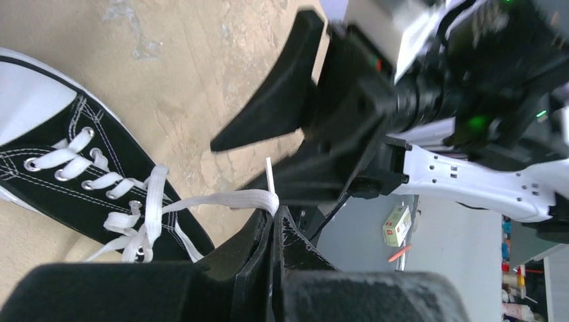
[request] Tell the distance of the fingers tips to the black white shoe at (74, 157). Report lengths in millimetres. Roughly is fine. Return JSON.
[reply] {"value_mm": 150}
